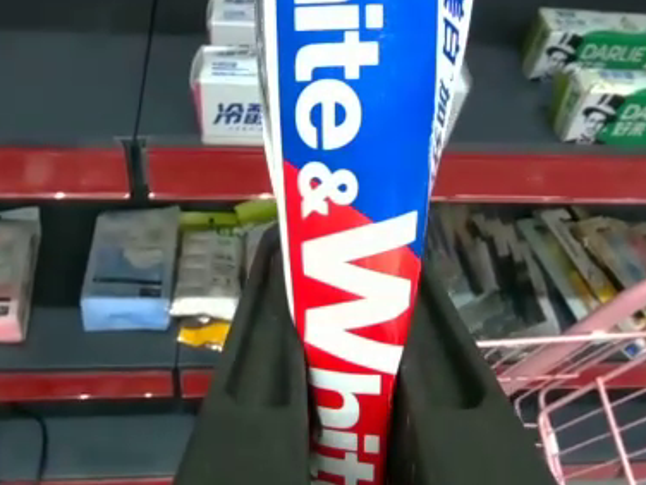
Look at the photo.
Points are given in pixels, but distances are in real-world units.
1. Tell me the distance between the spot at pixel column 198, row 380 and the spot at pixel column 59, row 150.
About 42.4 cm, straight-line.
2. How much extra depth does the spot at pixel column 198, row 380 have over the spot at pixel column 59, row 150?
It's 34.3 cm deeper.
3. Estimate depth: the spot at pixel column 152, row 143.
Maybe 39.6 cm.
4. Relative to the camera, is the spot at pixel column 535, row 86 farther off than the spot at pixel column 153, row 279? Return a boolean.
False
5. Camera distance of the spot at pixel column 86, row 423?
101.7 cm from the camera.
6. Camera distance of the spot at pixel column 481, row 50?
Around 52.0 cm.
